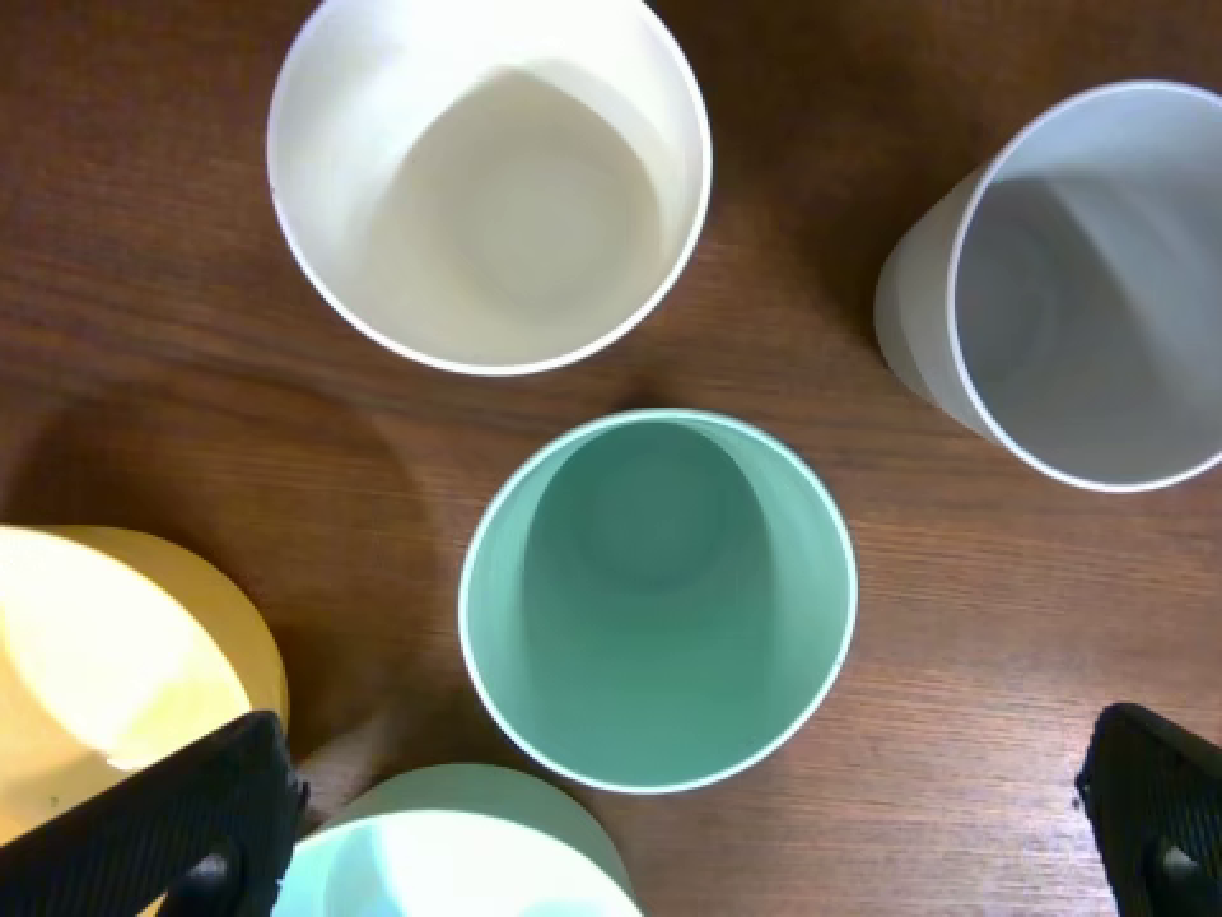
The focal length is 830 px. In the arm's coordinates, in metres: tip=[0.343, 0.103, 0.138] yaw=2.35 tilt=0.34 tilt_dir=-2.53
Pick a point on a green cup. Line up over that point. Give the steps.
Green cup: at (660, 576)
Where the gripper would land: (667, 518)
Offset right in the picture ~ -0.002 m
Offset up in the picture ~ -0.018 m
Picture right, in the arm's axes = (cos(yaw), sin(yaw)) = (cos(2.35), sin(2.35)) = (-0.703, 0.711)
Picture up, in the arm's axes = (-sin(yaw), cos(yaw)) = (-0.711, -0.703)
Move = offset right * picture right + offset up * picture up = -0.002 * (-0.703, 0.711) + (-0.018) * (-0.711, -0.703) = (0.014, 0.011) m
Target = tip + move = (0.343, 0.103) + (0.014, 0.011) = (0.357, 0.114) m
Length of the move = sqrt(0.014**2 + 0.011**2) = 0.018 m
Lined up before moving (within 0.02 m)? 0.018 < 0.02, so yes
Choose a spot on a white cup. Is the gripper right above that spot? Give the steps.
White cup: at (1101, 284)
Where the gripper would land: (667, 518)
Offset right in the picture ~ 0.116 m
Offset up in the picture ~ 0.066 m
Picture right, in the arm's axes = (cos(yaw), sin(yaw)) = (cos(2.35), sin(2.35)) = (-0.703, 0.711)
Picture up, in the arm's axes = (-sin(yaw), cos(yaw)) = (-0.711, -0.703)
Move = offset right * picture right + offset up * picture up = 0.116 * (-0.703, 0.711) + 0.066 * (-0.711, -0.703) = (-0.128, 0.036) m
Target = tip + move = (0.343, 0.103) + (-0.128, 0.036) = (0.215, 0.139) m
Length of the move = sqrt((-0.128)**2 + 0.036**2) = 0.133 m
Lined up (within 0.02 m)? 0.133 >= 0.02, so no
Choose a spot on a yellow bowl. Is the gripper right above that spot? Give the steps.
Yellow bowl: at (77, 648)
Where the gripper would land: (667, 518)
Offset right in the picture ~ -0.168 m
Offset up in the picture ~ -0.038 m
Picture right, in the arm's axes = (cos(yaw), sin(yaw)) = (cos(2.35), sin(2.35)) = (-0.703, 0.711)
Picture up, in the arm's axes = (-sin(yaw), cos(yaw)) = (-0.711, -0.703)
Move = offset right * picture right + offset up * picture up = -0.168 * (-0.703, 0.711) + (-0.038) * (-0.711, -0.703) = (0.145, -0.093) m
Target = tip + move = (0.343, 0.103) + (0.145, -0.093) = (0.488, 0.010) m
Length of the move = sqrt(0.145**2 + (-0.093)**2) = 0.172 m
Lined up (within 0.02 m)? 0.172 >= 0.02, so no
